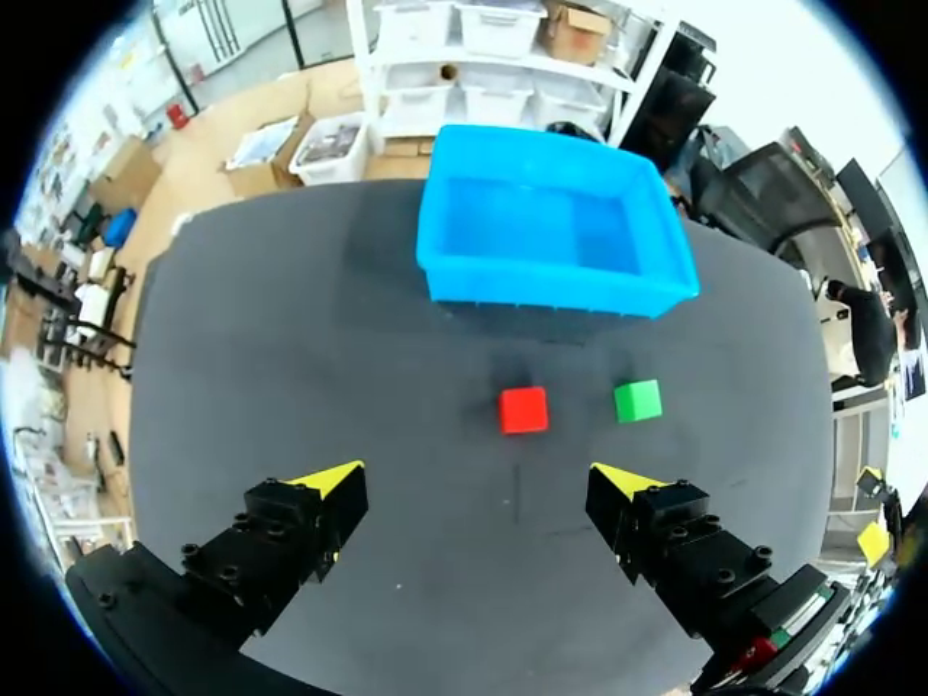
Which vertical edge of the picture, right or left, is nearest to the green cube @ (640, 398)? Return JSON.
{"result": "right"}

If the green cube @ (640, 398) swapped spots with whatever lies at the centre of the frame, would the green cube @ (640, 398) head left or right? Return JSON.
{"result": "left"}

